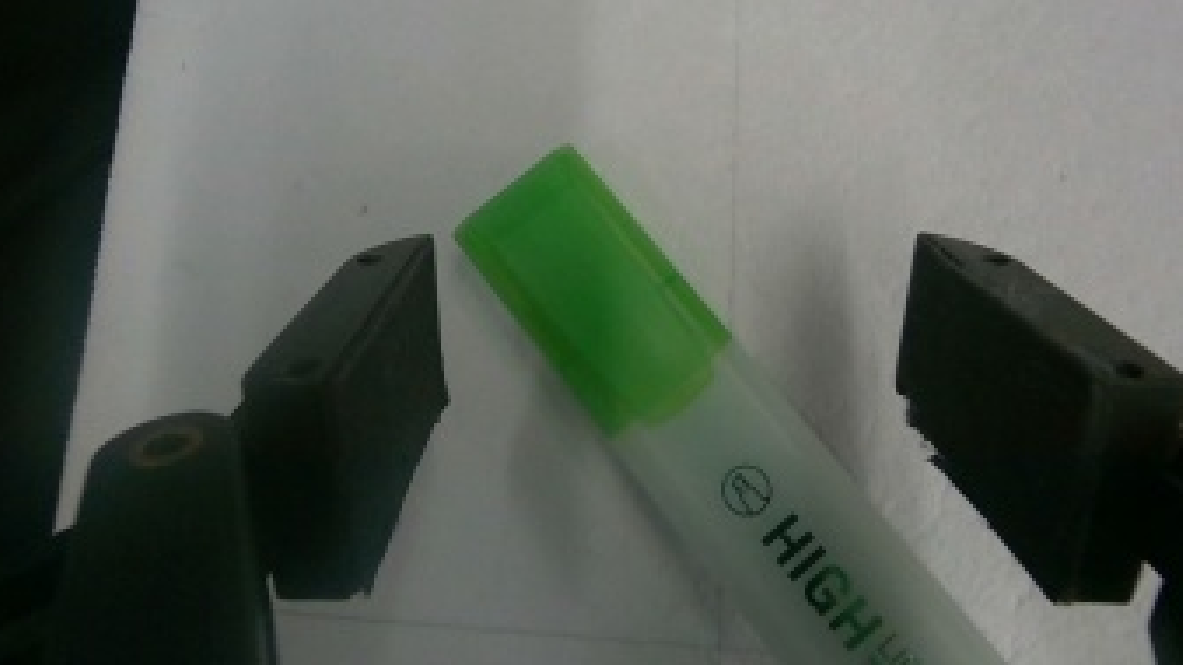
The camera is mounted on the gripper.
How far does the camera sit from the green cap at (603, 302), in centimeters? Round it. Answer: about 11cm
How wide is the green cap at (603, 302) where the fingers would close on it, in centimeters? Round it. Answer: about 2cm
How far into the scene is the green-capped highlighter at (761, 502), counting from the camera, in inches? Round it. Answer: about 4in
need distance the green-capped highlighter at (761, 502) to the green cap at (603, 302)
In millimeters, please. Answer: about 36mm
